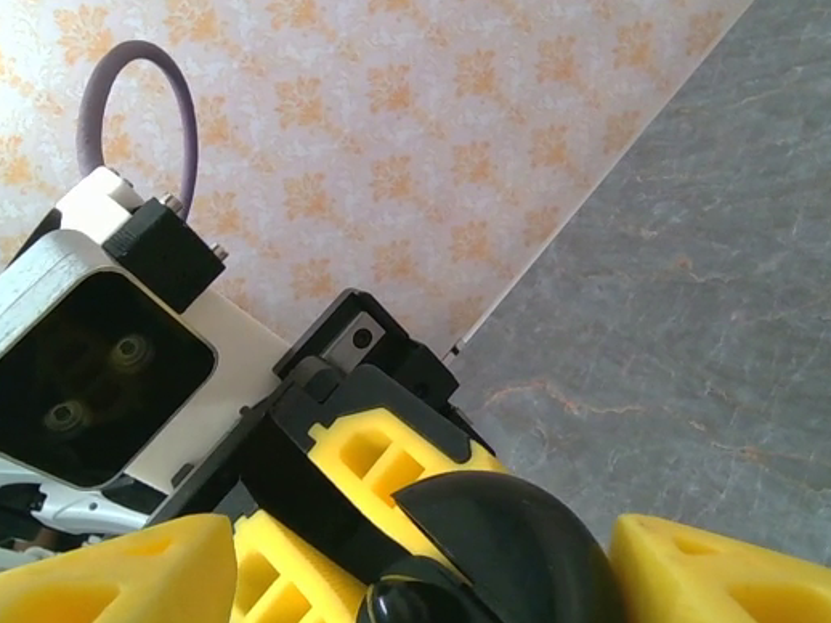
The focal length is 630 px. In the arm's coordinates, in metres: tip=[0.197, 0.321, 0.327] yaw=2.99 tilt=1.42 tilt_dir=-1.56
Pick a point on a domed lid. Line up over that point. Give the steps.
Domed lid: pixel (525, 561)
Spot straight below the gripper: (429, 546)
Gap right in the picture ≈ 0.014 m
Gap up in the picture ≈ -0.006 m
Picture right, in the arm's axes = (cos(yaw), sin(yaw)) = (cos(2.99), sin(2.99)) = (-0.989, 0.151)
Picture up, in the arm's axes = (-sin(yaw), cos(yaw)) = (-0.151, -0.989)
Move = gap right · picture right + gap up · picture up = 0.014 · (-0.989, 0.151) + (-0.006) · (-0.151, -0.989) = (-0.013, 0.008) m
Goal = tip + move = (0.197, 0.321) + (-0.013, 0.008) = (0.184, 0.329) m
Distance to move = √((-0.013)² + 0.008²) = 0.015 m
Lined up to begin with (within 0.02 m)? 0.015 < 0.02, so yes
